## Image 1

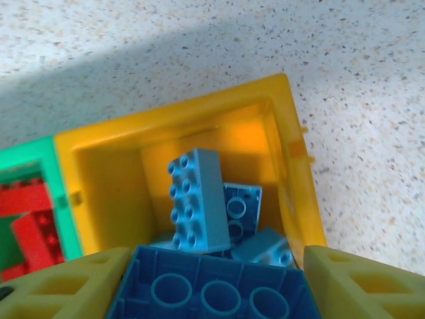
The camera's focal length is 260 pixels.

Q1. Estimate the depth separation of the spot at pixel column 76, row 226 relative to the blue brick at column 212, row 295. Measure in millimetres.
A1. 40 mm

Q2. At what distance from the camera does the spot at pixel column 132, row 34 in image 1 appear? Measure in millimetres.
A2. 204 mm

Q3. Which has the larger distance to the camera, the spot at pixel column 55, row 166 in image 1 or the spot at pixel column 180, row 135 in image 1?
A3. the spot at pixel column 180, row 135 in image 1

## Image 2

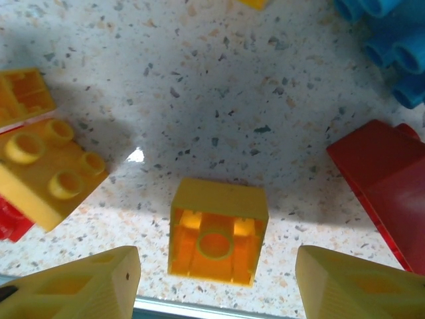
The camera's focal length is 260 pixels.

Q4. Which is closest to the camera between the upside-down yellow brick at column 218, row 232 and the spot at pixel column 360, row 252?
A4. the upside-down yellow brick at column 218, row 232

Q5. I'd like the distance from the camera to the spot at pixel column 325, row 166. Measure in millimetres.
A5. 98 mm

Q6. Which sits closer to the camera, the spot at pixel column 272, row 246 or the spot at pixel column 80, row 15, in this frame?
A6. the spot at pixel column 80, row 15

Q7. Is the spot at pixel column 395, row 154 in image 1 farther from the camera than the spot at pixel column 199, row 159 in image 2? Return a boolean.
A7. true

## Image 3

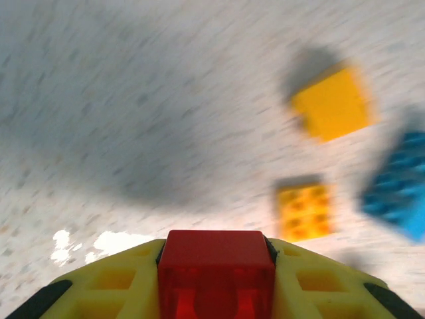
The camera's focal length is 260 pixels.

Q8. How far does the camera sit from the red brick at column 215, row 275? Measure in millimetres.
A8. 71 mm

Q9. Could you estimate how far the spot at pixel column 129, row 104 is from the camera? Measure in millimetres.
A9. 134 mm

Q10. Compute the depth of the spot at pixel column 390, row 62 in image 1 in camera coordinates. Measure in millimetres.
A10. 178 mm

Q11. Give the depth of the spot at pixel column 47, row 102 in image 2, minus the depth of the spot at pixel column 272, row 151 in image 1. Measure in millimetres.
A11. -93 mm

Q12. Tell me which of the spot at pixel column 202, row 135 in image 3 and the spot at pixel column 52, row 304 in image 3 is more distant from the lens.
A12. the spot at pixel column 202, row 135 in image 3

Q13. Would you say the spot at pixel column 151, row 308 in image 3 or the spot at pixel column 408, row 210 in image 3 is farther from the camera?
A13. the spot at pixel column 408, row 210 in image 3

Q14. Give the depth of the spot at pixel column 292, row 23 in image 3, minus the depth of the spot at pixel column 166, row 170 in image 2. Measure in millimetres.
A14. 39 mm

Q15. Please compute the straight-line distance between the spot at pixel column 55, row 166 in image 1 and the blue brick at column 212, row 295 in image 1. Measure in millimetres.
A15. 102 mm

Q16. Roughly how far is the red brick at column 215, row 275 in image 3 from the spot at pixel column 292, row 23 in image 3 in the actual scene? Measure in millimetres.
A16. 138 mm

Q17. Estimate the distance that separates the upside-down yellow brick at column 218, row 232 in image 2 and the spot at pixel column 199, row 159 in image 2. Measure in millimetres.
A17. 28 mm

